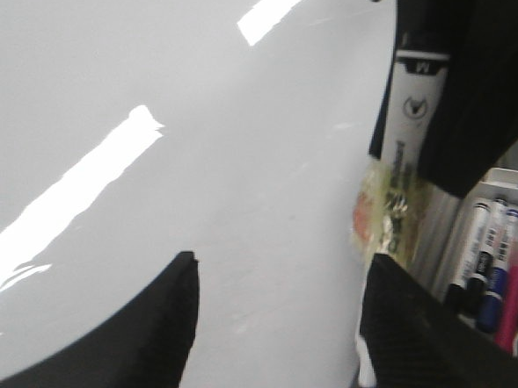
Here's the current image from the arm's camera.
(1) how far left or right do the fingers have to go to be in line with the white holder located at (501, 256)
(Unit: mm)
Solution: right by 219
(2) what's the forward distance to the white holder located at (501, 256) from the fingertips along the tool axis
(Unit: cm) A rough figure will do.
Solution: 27
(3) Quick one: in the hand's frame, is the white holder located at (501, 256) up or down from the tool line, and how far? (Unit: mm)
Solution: down by 167
